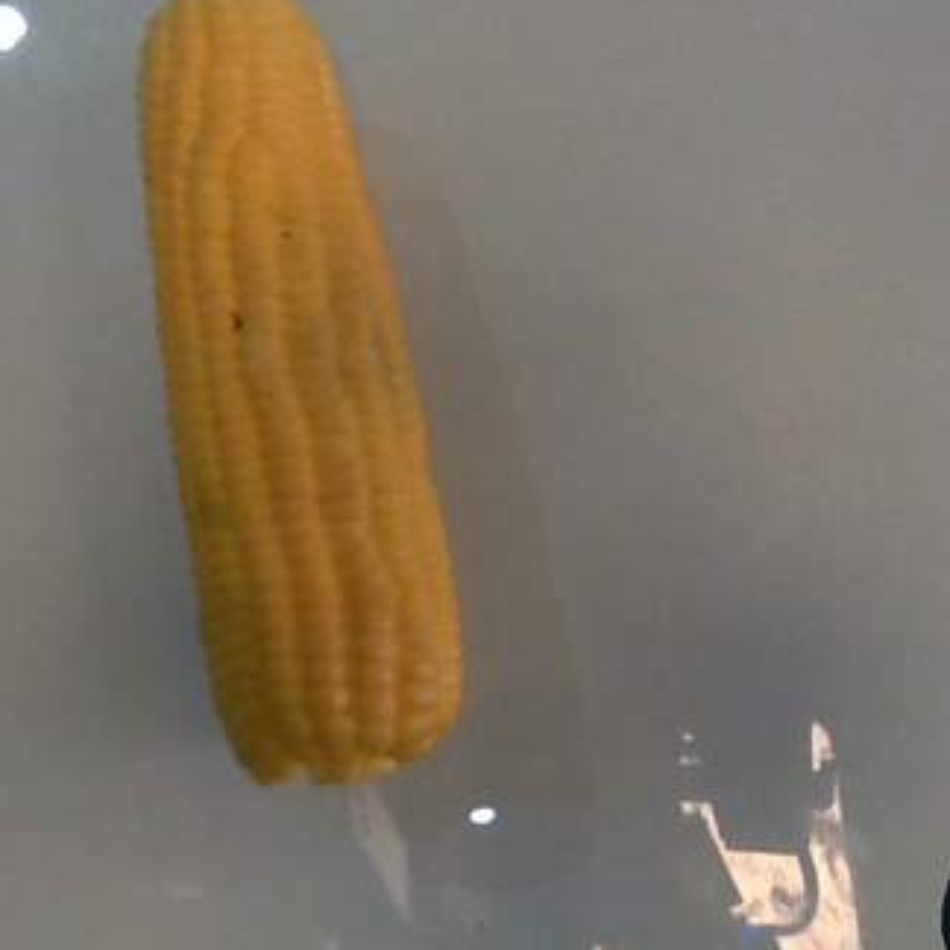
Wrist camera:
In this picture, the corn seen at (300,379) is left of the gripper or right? left
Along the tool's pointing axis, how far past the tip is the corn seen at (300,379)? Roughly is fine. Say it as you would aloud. twelve centimetres
